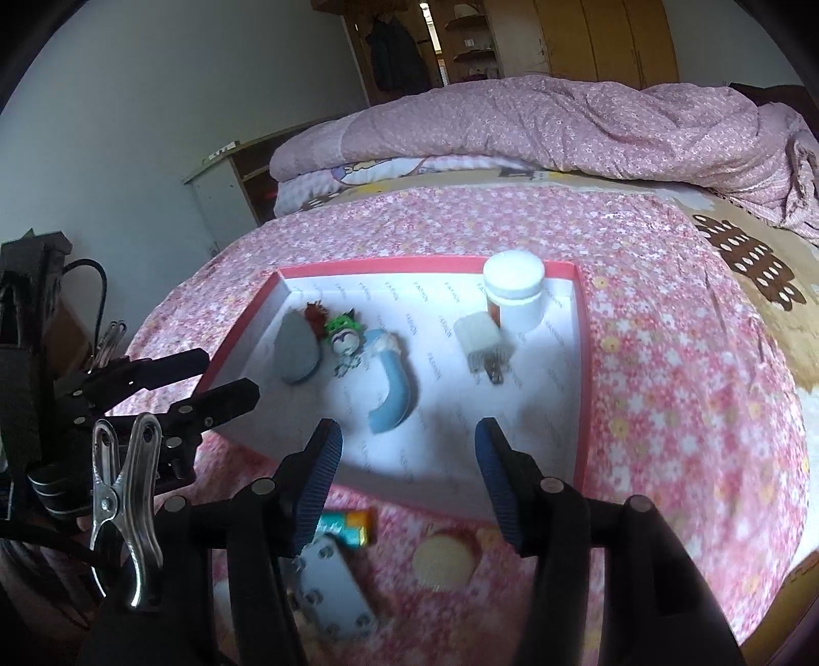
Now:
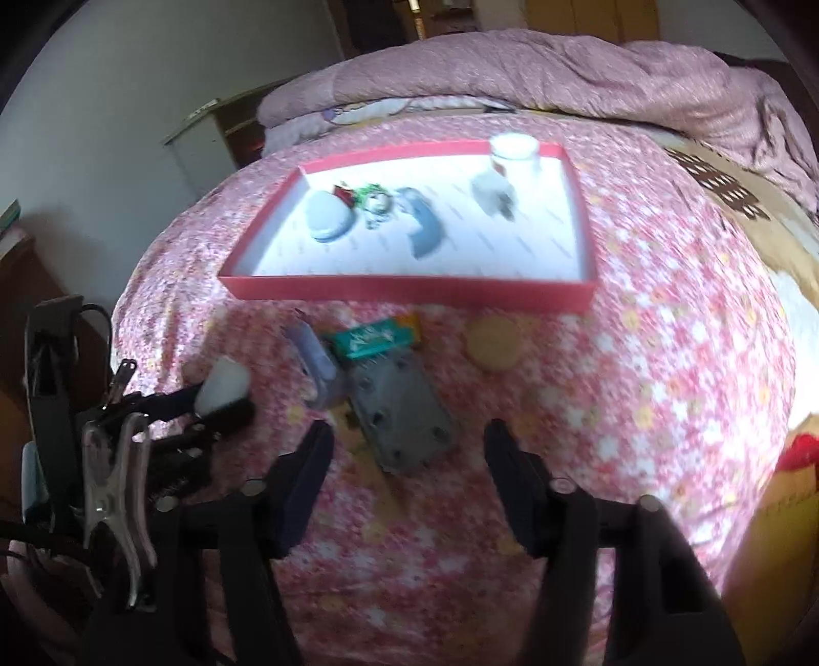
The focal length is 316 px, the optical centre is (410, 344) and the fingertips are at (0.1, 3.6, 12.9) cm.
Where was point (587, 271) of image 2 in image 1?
[576, 473]
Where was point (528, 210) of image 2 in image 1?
[522, 365]
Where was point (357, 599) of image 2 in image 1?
out of view
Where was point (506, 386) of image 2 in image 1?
[449, 600]
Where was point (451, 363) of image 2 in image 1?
[398, 569]
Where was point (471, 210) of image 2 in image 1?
[452, 363]
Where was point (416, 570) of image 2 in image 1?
out of view
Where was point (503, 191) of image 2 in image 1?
[490, 350]
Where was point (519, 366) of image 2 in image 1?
[467, 584]
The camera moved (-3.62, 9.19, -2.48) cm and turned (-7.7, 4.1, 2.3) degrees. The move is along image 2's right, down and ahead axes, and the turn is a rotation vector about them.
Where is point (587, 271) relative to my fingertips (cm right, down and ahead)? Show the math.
Match in image 1: (576, 473)
Lens distortion: too large to triangulate
Estimated depth ≈ 17.1 cm
Right of the camera ≈ 11.0 cm
Down from the camera ≈ -4.6 cm
From the fingertips = (right, down, depth) - fingertips = (11.0, -4.6, 17.1) - (0.1, 3.6, 12.9) = (10.9, -8.2, 4.2) cm
Between the fingers? no
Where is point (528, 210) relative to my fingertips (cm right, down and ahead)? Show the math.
Match in image 1: (522, 365)
Lens distortion: too large to triangulate
Estimated depth ≈ 22.2 cm
Right of the camera ≈ 9.4 cm
Down from the camera ≈ -10.7 cm
From the fingertips = (right, down, depth) - fingertips = (9.4, -10.7, 22.2) - (0.1, 3.6, 12.9) = (9.3, -14.3, 9.3) cm
Between the fingers? no
